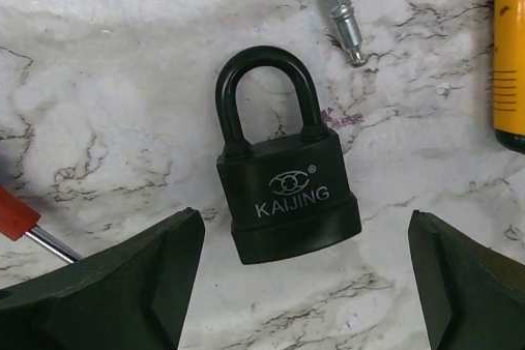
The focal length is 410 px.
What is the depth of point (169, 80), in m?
0.17
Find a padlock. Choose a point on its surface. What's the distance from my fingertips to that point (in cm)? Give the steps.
Where the fingertips would meet: pixel (305, 222), depth ≈ 14.9 cm
Padlock: pixel (293, 207), depth ≈ 17.2 cm
Ahead = object depth − fingertip depth = 17.2 − 14.9 = 2.3 cm
Right of the fingertips ≈ -0.6 cm
Down from the fingertips ≈ -0.3 cm
Distance = √(ahead² + right² + down²) = √(2.3² + (-0.6)² + (-0.3)²) = 2.4 cm
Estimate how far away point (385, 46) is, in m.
0.18
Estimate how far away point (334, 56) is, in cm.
18.0
